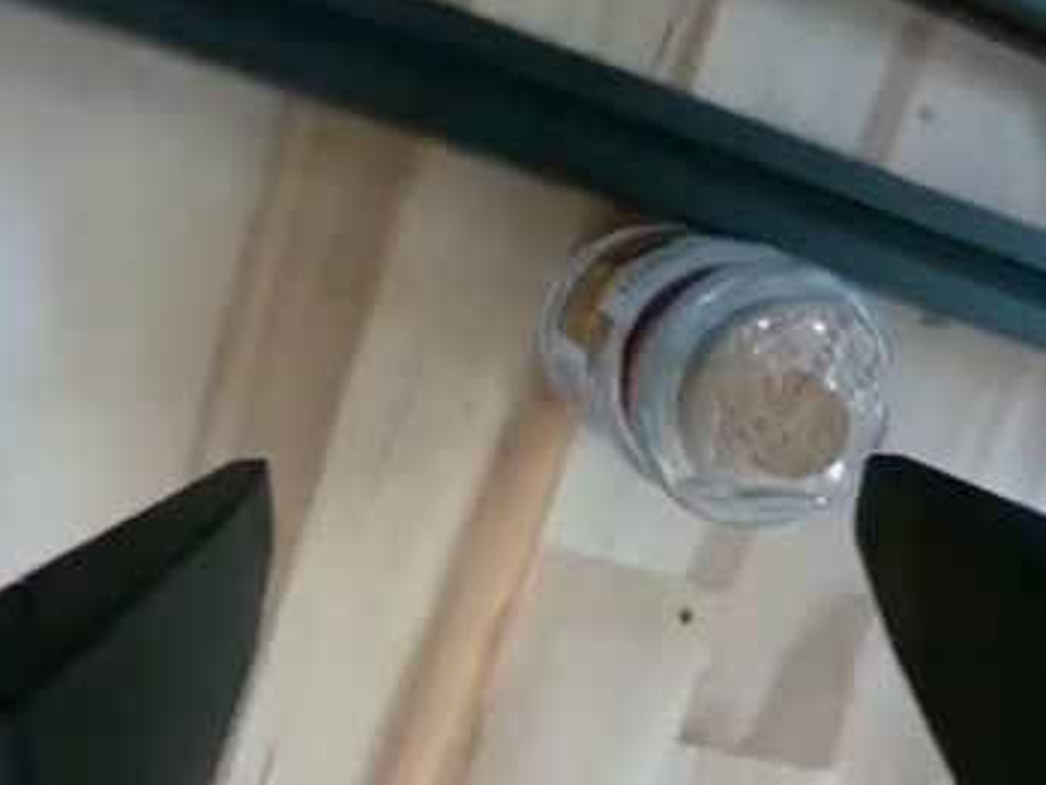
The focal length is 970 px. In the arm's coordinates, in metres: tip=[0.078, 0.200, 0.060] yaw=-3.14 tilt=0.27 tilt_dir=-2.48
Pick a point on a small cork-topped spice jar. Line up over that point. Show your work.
Small cork-topped spice jar: pixel (714, 346)
Going straight down, the gripper lands at: (451, 360)
Gap right in the image ~ 0.026 m
Gap up in the image ~ 0.012 m
Image right, in the arm's axes = (cos(yaw), sin(yaw)) = (cos(-3.14), sin(-3.14)) = (-1.000, -0.002)
Image up, in the arm's axes = (-sin(yaw), cos(yaw)) = (0.002, -1.000)
Move = gap right * image right + gap up * image up = 0.026 * (-1.000, -0.002) + 0.012 * (0.002, -1.000) = (-0.026, -0.012) m
New position = tip + move = (0.078, 0.200) + (-0.026, -0.012) = (0.052, 0.188) m
Length of the move = sqrt((-0.026)**2 + (-0.012)**2) = 0.029 m
Lined up already (within 0.02 m)? 0.029 >= 0.02, so no
